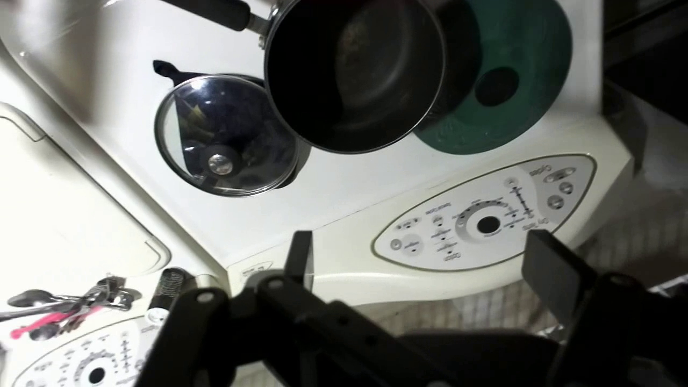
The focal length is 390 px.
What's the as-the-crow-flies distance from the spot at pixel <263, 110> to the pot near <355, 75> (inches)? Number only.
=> 5.1
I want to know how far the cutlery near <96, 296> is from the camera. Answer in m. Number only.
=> 0.682
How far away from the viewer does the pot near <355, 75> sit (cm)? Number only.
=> 51.7
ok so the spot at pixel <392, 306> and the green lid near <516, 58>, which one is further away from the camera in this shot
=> spot at pixel <392, 306>
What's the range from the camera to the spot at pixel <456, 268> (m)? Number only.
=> 0.612
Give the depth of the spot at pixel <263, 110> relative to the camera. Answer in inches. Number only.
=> 20.4
